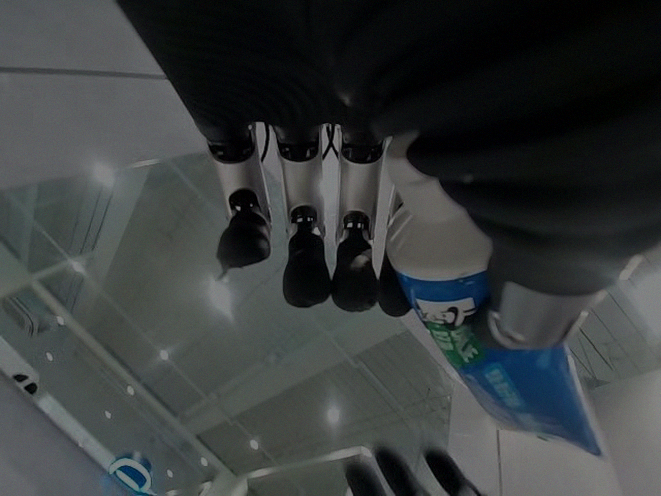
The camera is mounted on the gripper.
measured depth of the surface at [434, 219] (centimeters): 7.3
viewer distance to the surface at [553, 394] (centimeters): 9.5
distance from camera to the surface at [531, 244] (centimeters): 6.3
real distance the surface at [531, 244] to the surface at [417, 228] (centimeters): 2.4
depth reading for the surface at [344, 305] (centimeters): 12.5
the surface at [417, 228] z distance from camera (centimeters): 7.7
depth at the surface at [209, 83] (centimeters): 8.1
